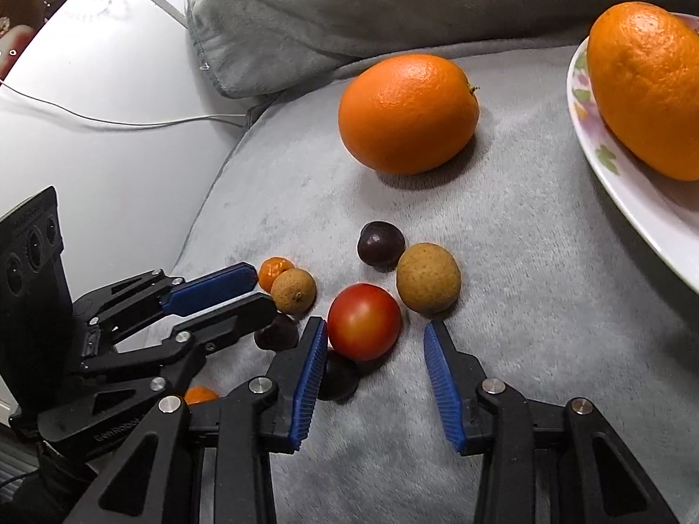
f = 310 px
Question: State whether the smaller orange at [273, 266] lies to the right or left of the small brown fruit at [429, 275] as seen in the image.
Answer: left

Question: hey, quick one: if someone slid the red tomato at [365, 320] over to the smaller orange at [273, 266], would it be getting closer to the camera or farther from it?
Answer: farther

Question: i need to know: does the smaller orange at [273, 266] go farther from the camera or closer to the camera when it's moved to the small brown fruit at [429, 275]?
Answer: closer

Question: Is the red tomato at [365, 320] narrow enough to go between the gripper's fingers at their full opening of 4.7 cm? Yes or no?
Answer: Yes.

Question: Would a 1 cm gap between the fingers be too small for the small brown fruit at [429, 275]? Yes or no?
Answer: Yes.

